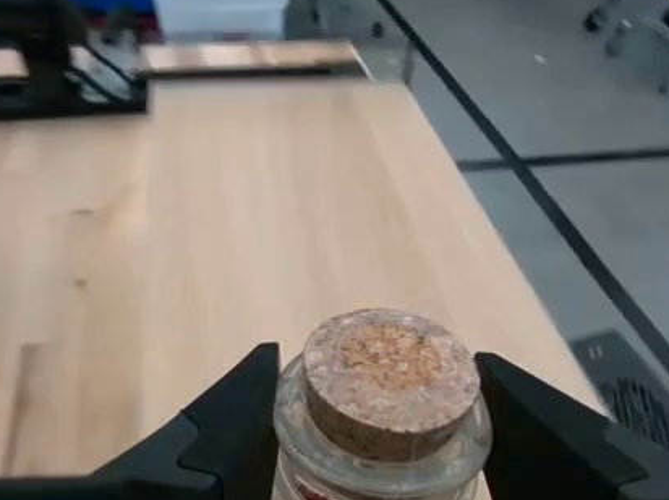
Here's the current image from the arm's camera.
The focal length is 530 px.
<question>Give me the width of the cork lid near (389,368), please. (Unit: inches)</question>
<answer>roughly 1.1 inches</answer>
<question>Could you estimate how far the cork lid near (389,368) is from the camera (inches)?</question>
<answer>It's roughly 3.4 inches from the lens.</answer>
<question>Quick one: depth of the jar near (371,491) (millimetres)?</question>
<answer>About 79 millimetres.</answer>
